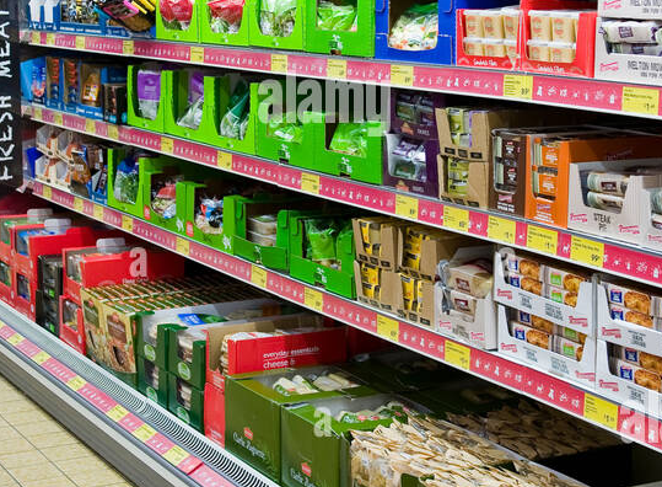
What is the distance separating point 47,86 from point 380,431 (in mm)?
3267

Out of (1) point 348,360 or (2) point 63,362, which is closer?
(1) point 348,360

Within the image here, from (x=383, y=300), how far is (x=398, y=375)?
1.94ft

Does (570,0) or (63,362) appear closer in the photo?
(570,0)

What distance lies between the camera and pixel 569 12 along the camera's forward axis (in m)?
2.90

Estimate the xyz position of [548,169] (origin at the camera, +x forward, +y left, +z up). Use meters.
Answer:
(3.02, -0.50, 0.17)

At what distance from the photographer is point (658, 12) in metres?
2.65

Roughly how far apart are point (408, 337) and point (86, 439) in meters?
1.75

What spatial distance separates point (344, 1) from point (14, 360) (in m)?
2.47

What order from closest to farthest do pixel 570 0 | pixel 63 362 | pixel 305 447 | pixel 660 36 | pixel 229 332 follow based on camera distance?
1. pixel 660 36
2. pixel 570 0
3. pixel 305 447
4. pixel 229 332
5. pixel 63 362

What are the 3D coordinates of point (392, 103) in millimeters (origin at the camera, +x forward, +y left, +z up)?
(3767, -177, 401)

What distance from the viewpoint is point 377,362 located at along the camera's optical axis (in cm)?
440

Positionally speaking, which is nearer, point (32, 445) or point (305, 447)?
point (305, 447)

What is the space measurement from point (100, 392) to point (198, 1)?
1.50m

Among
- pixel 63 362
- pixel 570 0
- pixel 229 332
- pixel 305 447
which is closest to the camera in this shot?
pixel 570 0

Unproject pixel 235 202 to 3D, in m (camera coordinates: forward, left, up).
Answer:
(4.51, 0.33, 0.14)

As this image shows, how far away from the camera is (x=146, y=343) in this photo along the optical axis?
4782 millimetres

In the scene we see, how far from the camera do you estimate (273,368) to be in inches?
171

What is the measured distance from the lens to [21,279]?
614 centimetres

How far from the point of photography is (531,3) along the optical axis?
305 centimetres

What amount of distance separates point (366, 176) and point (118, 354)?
66.8 inches

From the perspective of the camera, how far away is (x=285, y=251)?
166 inches

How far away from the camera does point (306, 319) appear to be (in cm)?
471
